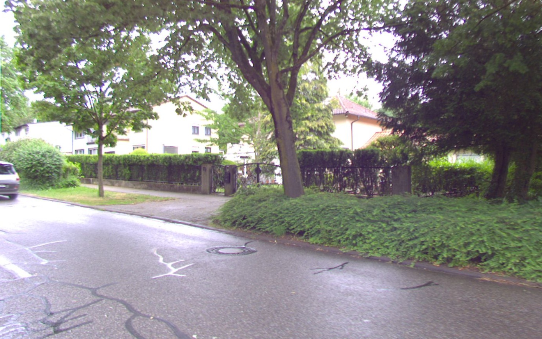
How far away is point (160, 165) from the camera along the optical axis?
20748 millimetres

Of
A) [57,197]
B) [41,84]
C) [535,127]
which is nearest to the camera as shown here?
[535,127]

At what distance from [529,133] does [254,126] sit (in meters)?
18.6

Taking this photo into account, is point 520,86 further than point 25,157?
No

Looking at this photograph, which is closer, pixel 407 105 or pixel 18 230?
pixel 18 230

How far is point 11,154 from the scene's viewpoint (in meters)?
23.4

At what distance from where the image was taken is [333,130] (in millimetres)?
20747

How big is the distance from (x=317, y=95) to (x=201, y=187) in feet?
27.6

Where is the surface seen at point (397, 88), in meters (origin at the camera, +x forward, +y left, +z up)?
(10.83, -3.60, 2.24)

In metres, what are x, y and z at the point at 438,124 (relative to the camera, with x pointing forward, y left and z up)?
(11.97, -5.29, 1.37)

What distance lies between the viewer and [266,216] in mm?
9004

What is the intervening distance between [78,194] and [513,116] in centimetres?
1855

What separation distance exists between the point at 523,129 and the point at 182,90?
445 inches

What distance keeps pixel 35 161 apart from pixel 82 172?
6250 millimetres

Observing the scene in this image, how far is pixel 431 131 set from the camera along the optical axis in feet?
41.1

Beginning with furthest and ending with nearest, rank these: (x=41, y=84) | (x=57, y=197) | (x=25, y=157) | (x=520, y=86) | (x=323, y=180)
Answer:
(x=25, y=157)
(x=57, y=197)
(x=41, y=84)
(x=323, y=180)
(x=520, y=86)

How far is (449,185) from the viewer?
16.2 meters

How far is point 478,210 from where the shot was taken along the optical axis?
24.1 ft

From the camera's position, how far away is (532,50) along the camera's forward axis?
8611mm

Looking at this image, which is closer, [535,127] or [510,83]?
[510,83]

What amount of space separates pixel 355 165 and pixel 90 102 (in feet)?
39.4

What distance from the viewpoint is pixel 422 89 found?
11.9 m

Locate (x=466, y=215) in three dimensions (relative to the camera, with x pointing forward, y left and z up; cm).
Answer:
(670, -342, -79)
